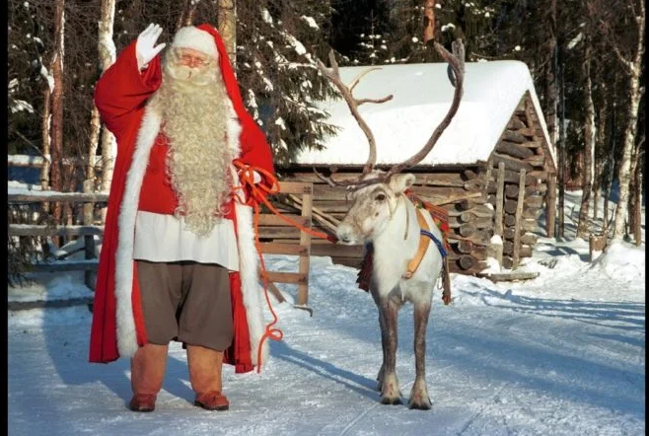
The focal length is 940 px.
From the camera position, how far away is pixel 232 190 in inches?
253

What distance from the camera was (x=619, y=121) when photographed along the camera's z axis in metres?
35.0

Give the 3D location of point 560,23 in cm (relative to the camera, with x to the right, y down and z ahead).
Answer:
(783, -646, 3098)

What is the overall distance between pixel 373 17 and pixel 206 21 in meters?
18.1

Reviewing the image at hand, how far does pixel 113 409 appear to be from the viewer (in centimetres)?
601

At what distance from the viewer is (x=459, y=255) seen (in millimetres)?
18120

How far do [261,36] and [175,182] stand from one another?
35.1 feet

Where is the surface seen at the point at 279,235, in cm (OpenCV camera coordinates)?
(-73, 28, 1525)

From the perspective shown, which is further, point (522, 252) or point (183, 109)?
point (522, 252)

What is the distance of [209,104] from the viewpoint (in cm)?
642

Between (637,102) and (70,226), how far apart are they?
58.7 feet

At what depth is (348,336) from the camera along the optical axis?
405 inches

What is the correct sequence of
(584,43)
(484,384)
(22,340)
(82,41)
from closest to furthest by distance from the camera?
(484,384) → (22,340) → (82,41) → (584,43)

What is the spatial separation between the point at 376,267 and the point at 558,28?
2601cm

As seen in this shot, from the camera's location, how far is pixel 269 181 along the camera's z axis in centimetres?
661

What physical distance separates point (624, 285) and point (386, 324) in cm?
1256

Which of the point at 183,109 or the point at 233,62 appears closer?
the point at 183,109

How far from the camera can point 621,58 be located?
2396 cm

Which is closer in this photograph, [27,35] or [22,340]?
[22,340]

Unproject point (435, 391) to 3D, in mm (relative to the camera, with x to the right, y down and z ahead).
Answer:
(823, 1284, 6937)

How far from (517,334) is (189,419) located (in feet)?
18.4

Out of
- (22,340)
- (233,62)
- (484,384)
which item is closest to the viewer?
(484,384)

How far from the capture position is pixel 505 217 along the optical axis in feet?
71.5
